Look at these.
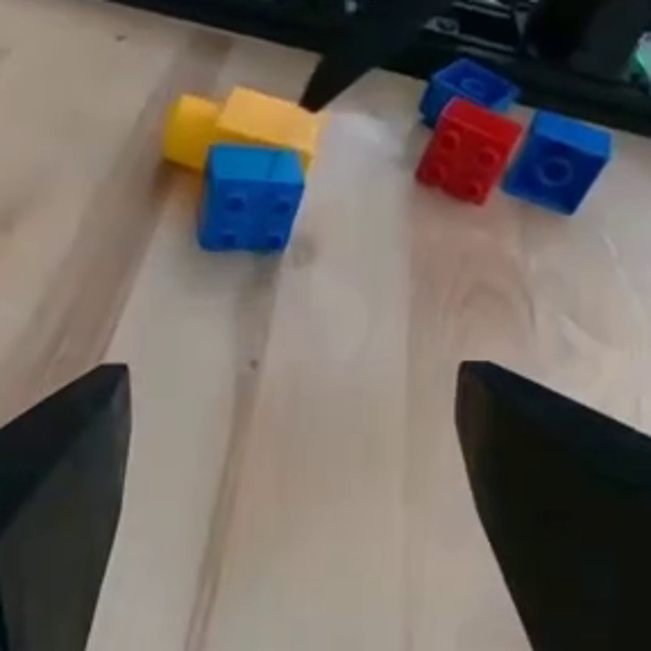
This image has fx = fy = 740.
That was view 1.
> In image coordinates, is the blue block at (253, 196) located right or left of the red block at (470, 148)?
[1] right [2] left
2
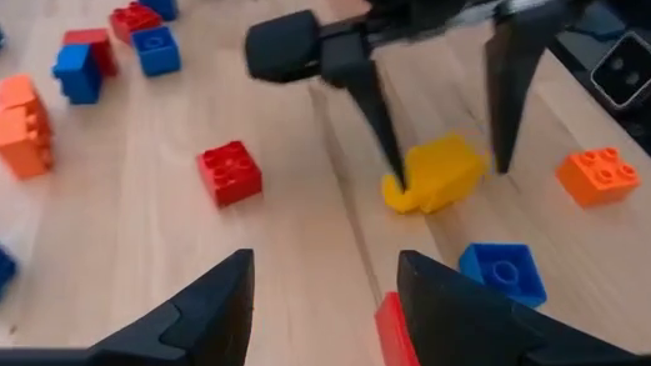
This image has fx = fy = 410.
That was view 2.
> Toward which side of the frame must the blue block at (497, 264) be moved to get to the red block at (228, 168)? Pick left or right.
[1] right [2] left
2
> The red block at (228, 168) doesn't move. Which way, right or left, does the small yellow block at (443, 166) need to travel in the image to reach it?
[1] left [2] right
1
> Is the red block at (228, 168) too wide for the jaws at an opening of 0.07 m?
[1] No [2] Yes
1
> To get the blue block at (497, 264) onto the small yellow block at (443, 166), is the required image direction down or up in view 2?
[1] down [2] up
2
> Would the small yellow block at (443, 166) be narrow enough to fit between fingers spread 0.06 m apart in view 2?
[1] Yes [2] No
1
